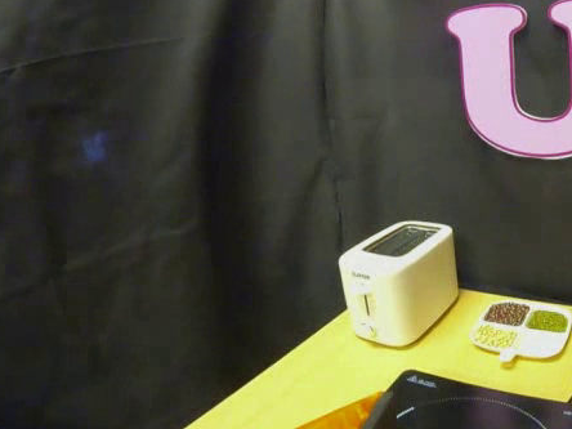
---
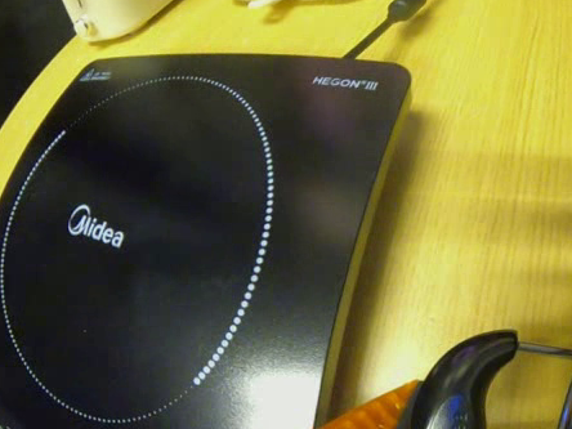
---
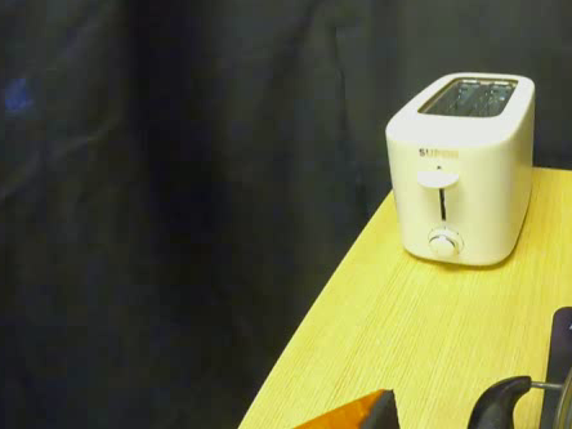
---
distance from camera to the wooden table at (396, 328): 0.342 meters.
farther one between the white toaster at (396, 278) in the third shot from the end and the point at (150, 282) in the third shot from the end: The point at (150, 282) in the third shot from the end.
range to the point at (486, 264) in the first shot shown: 0.680 meters.
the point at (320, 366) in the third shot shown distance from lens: 0.336 meters.
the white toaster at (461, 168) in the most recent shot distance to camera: 0.314 meters.
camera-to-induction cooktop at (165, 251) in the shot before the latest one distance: 0.190 meters.
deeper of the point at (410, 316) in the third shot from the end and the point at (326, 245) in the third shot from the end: The point at (326, 245) in the third shot from the end.
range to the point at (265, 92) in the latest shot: 0.524 meters.
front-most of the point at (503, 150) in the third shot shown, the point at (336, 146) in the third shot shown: The point at (503, 150) in the third shot shown.
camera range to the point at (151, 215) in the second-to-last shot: 0.201 meters.
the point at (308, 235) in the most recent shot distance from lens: 0.631 meters.
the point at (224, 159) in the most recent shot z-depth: 0.519 meters.
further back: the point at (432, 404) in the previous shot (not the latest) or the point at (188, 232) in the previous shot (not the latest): The point at (188, 232) in the previous shot (not the latest).
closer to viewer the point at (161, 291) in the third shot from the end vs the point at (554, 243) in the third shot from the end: The point at (554, 243) in the third shot from the end.
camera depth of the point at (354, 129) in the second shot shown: 0.185 meters.
